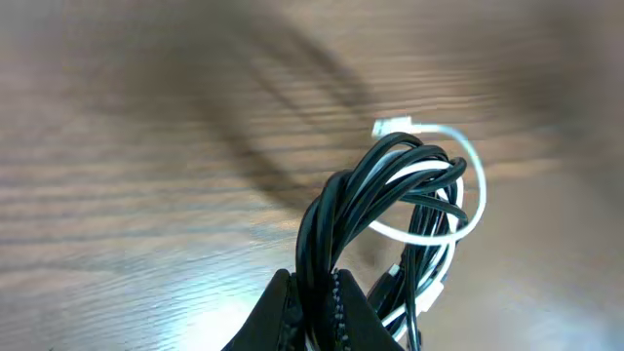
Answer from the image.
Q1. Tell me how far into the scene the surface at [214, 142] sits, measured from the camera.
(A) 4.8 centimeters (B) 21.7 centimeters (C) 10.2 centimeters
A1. B

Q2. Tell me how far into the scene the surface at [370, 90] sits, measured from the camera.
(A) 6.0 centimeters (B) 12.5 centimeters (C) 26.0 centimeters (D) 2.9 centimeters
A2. C

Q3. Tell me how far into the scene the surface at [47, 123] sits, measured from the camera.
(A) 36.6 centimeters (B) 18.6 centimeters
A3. B

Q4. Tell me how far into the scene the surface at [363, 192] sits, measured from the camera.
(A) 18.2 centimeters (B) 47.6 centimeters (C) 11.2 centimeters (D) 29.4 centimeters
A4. C

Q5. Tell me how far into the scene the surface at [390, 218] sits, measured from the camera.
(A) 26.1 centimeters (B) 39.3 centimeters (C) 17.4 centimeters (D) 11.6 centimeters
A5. A

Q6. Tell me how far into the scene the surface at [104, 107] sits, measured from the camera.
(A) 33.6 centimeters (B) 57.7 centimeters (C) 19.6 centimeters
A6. C

